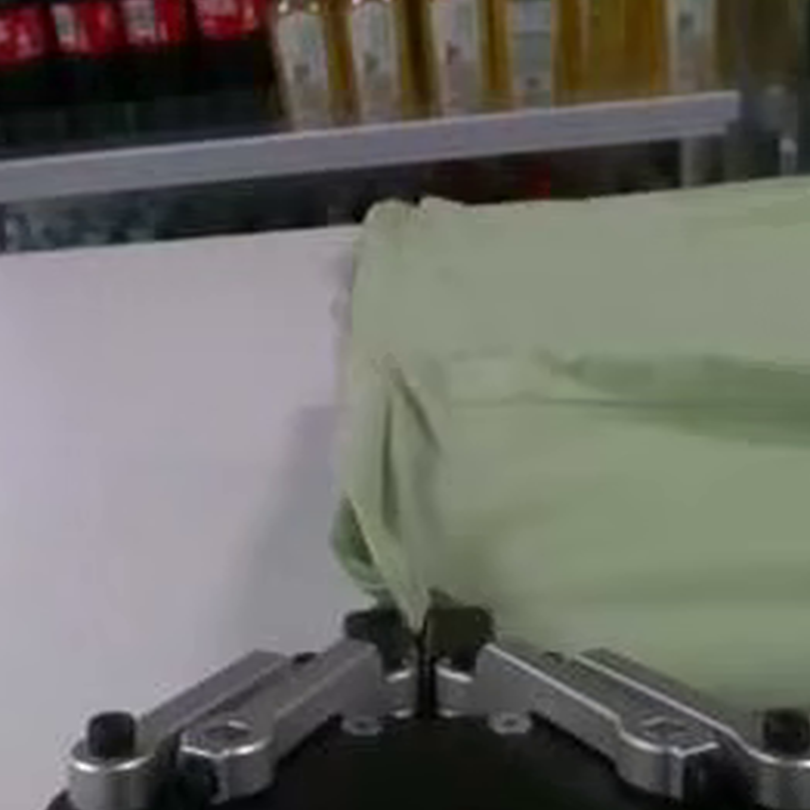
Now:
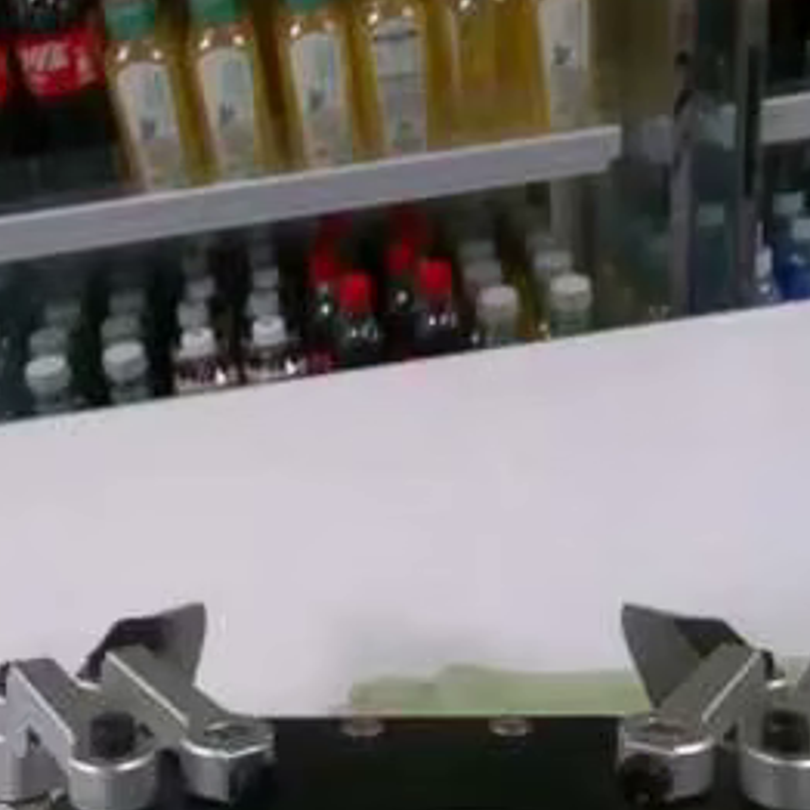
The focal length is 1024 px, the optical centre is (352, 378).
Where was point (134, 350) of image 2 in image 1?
hidden
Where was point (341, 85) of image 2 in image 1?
[477, 40]
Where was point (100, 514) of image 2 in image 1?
[214, 291]
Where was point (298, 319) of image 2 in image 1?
hidden
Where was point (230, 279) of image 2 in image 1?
hidden
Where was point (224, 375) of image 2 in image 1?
hidden
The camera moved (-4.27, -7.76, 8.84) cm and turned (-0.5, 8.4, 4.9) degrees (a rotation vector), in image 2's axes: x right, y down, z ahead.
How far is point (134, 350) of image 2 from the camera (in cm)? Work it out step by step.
In image 1: hidden, so can't triangulate
Estimated depth ≈ 98.0 cm
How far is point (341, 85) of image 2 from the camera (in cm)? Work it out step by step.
In image 1: (477, 40)
Lens distortion: small
With the camera's turn undone = (477, 40) rotated by (0.5, -8.4, -4.9) degrees = (297, 29)
Parallax in y = 29 - 85 = -56 px
Pixels from centre = 29 - 378 = -349 px
Depth = (focal length * move down - pixels from centre * move ahead) / parallax = (1024 * (-7.76) - (-349) * 8.84) / (-56) = (-7946.24 - (-3085.16)) / (-56) = -4861.08 / (-56) = 86.8 cm
